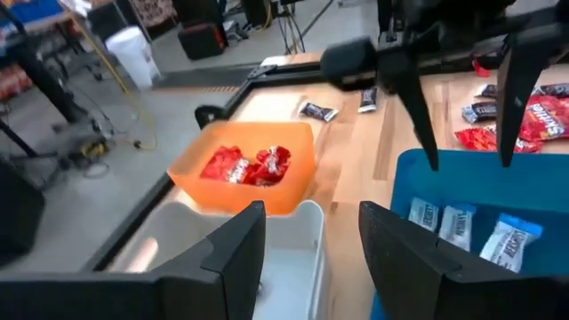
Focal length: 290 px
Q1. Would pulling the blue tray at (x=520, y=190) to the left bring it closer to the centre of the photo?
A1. yes

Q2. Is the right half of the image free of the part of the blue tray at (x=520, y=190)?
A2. no

